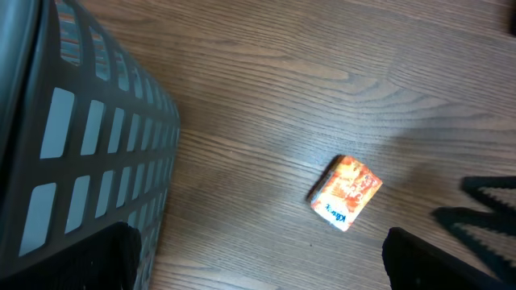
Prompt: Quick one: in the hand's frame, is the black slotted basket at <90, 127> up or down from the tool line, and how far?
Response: In the gripper's frame, the vertical correction needed to align with the black slotted basket at <90, 127> is 0.027 m up.

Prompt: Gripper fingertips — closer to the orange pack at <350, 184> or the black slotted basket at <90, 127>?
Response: For the orange pack at <350, 184> versus the black slotted basket at <90, 127>, the item nearer the tool tip is the black slotted basket.

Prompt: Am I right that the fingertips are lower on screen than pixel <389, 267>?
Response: No.

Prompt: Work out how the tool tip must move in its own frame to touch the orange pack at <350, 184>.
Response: The hand-frame displacement from the fingertips to the orange pack at <350, 184> is 0.105 m right, 0.102 m down and 0.182 m forward.

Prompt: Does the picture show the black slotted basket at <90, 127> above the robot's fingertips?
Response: Yes.

